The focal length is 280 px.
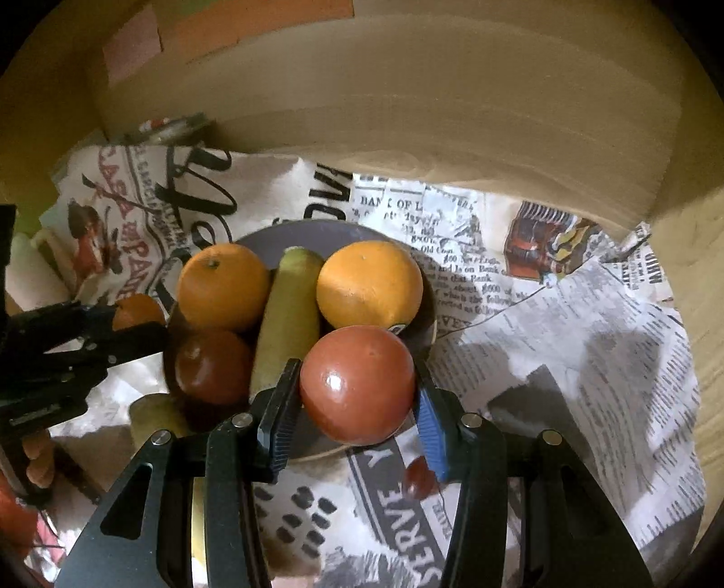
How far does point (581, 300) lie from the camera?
0.627 ft

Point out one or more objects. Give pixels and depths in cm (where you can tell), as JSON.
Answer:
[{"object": "red tomato", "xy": [357, 385], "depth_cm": 8.7}, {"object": "white roll", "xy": [32, 271]}, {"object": "small dark red fruit", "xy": [418, 478], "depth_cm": 11.6}]

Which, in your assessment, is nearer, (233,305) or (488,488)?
(488,488)

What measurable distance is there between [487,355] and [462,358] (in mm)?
18

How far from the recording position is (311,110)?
8.70 inches

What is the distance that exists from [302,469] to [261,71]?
327 mm

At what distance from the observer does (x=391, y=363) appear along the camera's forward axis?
9.2cm

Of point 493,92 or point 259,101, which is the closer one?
point 493,92

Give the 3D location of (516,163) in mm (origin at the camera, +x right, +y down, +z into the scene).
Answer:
(145, -123, 199)

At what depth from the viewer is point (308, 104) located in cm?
21.6

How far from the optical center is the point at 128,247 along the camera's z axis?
0.24 meters

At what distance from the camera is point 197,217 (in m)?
0.24

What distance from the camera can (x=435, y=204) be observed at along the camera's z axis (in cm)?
25.0

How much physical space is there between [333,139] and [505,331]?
230 millimetres

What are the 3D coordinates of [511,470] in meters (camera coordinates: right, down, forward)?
(0.045, 0.049, 0.060)

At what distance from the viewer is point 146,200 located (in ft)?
0.67

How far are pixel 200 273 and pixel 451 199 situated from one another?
221 mm

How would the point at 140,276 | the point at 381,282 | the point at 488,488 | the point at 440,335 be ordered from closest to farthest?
the point at 488,488 < the point at 381,282 < the point at 440,335 < the point at 140,276
